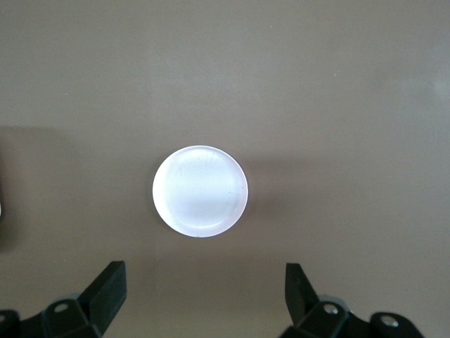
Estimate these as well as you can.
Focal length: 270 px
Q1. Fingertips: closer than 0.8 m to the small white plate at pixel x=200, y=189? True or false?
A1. True.

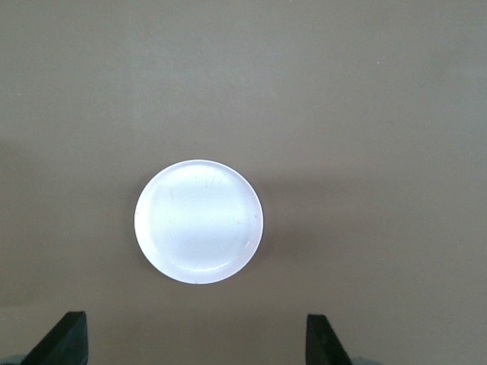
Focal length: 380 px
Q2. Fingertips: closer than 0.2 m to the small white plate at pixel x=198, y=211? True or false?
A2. False.

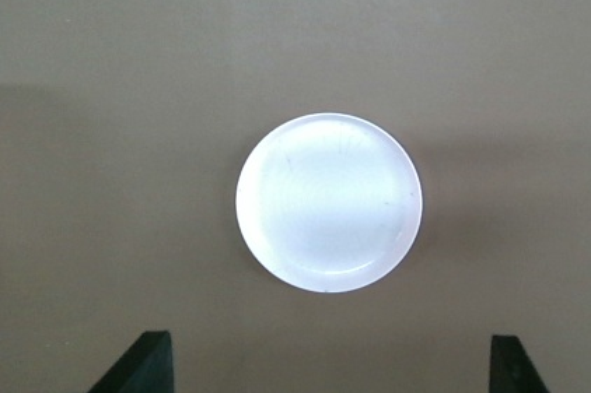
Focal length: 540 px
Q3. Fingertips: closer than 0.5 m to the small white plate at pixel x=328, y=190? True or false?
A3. True.

